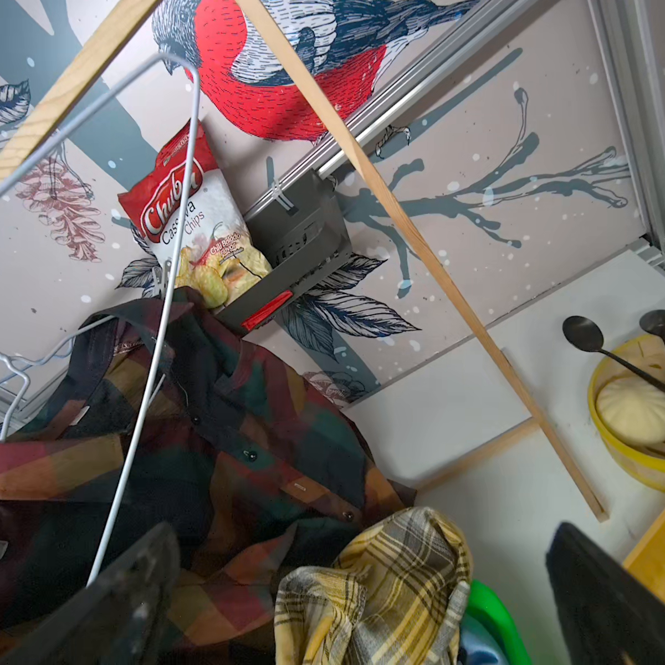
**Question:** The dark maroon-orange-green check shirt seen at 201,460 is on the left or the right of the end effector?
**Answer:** My answer: left.

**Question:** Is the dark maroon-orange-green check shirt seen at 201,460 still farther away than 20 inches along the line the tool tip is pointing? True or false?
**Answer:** false

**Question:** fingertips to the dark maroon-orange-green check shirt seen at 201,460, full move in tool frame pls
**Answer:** Go 7.7 inches to the left, 9.8 inches down and 10.8 inches forward.

